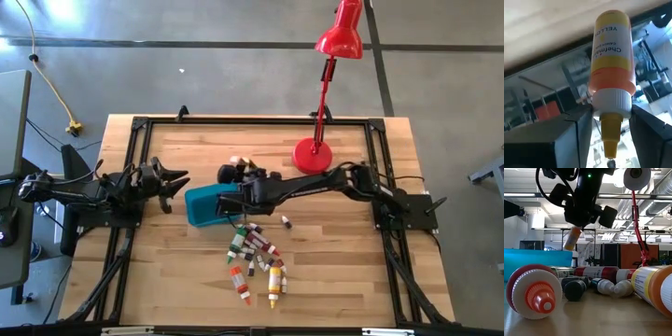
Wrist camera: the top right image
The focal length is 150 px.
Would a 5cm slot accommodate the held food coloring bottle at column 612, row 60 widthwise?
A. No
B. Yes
B. Yes
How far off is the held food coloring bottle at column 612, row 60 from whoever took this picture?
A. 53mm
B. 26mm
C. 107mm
C. 107mm
